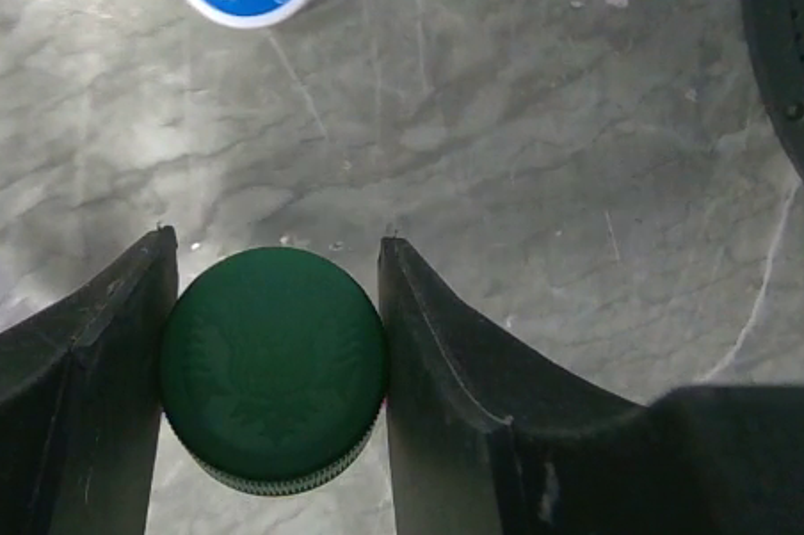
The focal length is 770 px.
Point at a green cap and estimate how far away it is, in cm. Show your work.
Pixel: (274, 349)
Endpoints: (273, 247), (273, 495)
Size in the image = 495 - 247 = 248 px
Physical size ≈ 4.1 cm
Distance from the camera = focal length * physical size / size in the image = 770 * 4.1 / 248 = 12.7 cm
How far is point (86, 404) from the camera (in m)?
0.089
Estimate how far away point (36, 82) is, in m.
0.167
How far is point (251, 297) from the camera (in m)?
0.133
